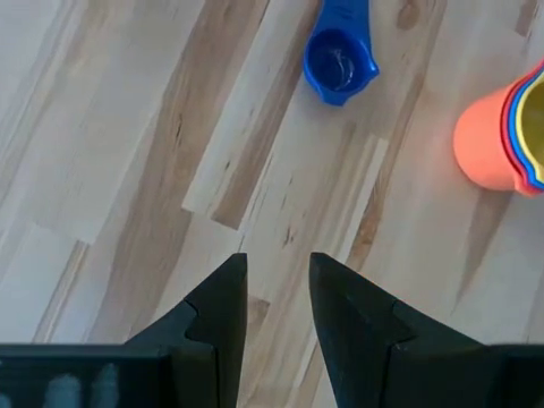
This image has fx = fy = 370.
Q: checking depth order, the surface at column 124, row 142 or the surface at column 356, row 287 nearer the camera?
A. the surface at column 356, row 287
B. the surface at column 124, row 142
A: A
Q: checking depth order, the surface at column 391, row 336 or the surface at column 291, row 184 nearer the camera?
A. the surface at column 291, row 184
B. the surface at column 391, row 336
A: B
Q: checking depth order, the surface at column 372, row 71 or the surface at column 20, row 228 nearer the camera?
A. the surface at column 372, row 71
B. the surface at column 20, row 228
A: B
Q: Measure how far the surface at column 20, row 228 and the surface at column 291, row 184 are from each other.
A. 0.07 m
B. 0.11 m
C. 0.19 m
A: C
Q: What's the range from the camera to the surface at column 323, row 113?
A. 0.42 m
B. 0.20 m
C. 0.61 m
D. 0.29 m
A: D
Q: I want to know how far the surface at column 356, row 287 is from the surface at column 124, row 142.
A. 0.31 m
B. 0.22 m
A: B
Q: For the log: distance between the surface at column 372, row 71 and the surface at column 323, row 113?
A. 0.05 m
B. 0.01 m
C. 0.02 m
A: A
